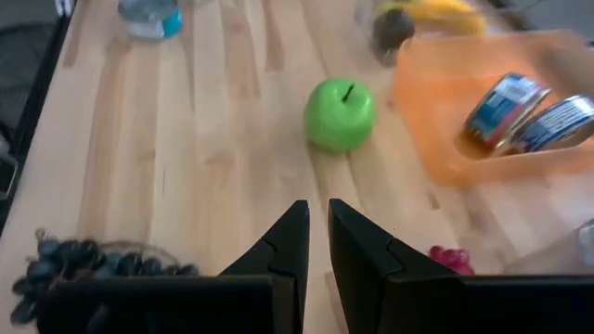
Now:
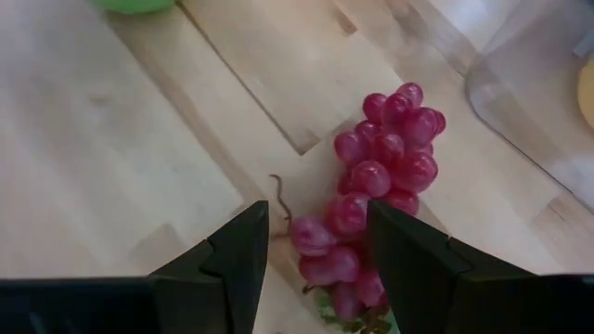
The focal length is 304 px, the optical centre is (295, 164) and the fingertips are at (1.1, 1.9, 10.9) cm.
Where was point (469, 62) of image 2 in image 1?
[509, 260]
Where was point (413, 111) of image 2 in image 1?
[459, 263]
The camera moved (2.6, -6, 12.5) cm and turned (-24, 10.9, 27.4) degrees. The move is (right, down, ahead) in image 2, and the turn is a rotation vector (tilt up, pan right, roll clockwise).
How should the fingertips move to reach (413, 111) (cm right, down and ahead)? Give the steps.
Match in image 1: (459, 263)
Lens distortion: small
Corrected for the turn = (459, 263) rotated by (24, -10.9, -27.4) degrees = (388, 68)
Parallax in y = 68 - 111 = -43 px
Pixels from centre = 68 - 164 = -96 px
Depth = (focal length · move down - pixels from centre · move ahead) / parallax = (304 · (-6) - (-96) · 12.5) / (-43) = (-1824 - (-1200)) / (-43) = -624 / (-43) = 14.5 cm
Right of the camera = (x - centre x) · depth / focal length = (413 - 295) · 14.5 / 304 = 5.6 cm
Down from the camera = (y - centre y) · depth / focal length = (111 - 164) · 14.5 / 304 = -2.5 cm
Offset = (right, down, depth) - fingertips = (5.6, -2.5, 14.5) - (1.1, 1.9, 10.9) = (4.5, -4.4, 3.6) cm
Between the fingers? no
